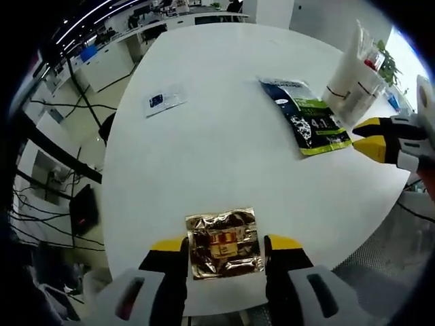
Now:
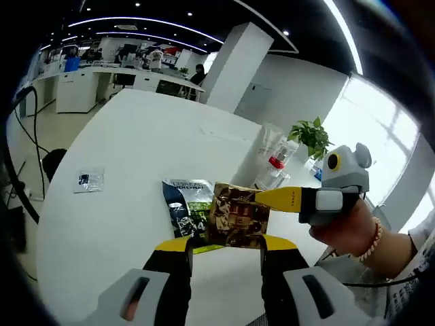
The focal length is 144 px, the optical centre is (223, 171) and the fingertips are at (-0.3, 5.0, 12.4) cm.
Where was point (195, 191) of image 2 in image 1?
[296, 89]
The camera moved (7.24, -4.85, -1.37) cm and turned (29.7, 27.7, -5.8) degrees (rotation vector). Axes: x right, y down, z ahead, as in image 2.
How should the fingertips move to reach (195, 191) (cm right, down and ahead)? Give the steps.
In image 1: (296, 89)
Lens distortion: too large to triangulate
Estimated depth ~ 28.3 cm
Right of the camera ~ -5.7 cm
Down from the camera ~ 4.0 cm
From the fingertips = (right, down, depth) - fingertips = (-5.7, 4.0, 28.3) - (-0.3, 5.0, 12.4) = (-5.4, -1.0, 15.9) cm
Between the fingers? no
